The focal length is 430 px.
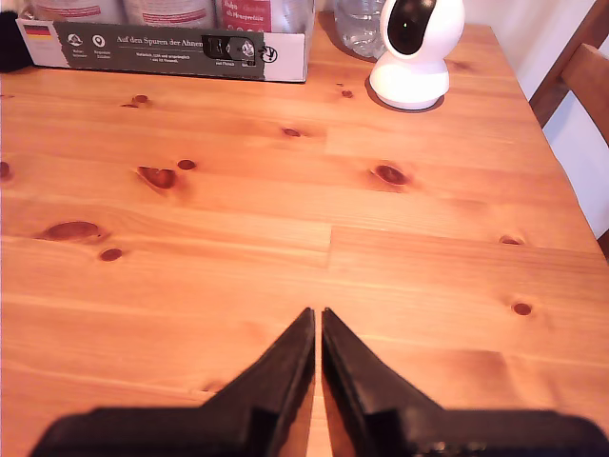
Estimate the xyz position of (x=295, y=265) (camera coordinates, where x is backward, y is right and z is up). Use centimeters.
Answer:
(-29.7, -1.1, -2.4)

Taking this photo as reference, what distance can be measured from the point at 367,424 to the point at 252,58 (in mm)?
461

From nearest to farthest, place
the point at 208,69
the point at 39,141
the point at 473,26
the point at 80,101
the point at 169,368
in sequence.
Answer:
the point at 169,368, the point at 39,141, the point at 80,101, the point at 208,69, the point at 473,26

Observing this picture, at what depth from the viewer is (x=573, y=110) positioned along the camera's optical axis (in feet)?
2.206

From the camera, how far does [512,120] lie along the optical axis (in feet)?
1.488

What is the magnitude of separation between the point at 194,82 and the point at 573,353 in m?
0.432

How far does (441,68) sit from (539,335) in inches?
11.33

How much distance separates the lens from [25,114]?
1.373 ft

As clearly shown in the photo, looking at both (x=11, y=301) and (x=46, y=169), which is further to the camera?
(x=46, y=169)

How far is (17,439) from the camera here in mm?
210

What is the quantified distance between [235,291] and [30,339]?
11.9cm

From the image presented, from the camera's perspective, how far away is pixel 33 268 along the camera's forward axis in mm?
286

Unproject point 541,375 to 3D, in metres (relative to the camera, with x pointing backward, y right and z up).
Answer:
(-0.248, 0.132, -0.083)

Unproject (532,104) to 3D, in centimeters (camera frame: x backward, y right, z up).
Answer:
(-64.5, 33.0, 18.9)

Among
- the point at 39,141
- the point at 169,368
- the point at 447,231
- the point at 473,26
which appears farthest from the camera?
the point at 473,26

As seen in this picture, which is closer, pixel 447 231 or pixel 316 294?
pixel 316 294

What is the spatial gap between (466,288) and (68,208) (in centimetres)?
29.5

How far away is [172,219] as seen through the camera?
0.324m

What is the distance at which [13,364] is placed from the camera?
237mm

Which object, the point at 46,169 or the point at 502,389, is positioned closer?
the point at 502,389

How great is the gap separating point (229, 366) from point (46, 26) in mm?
428

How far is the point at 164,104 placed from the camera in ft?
1.457

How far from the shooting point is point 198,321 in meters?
0.263
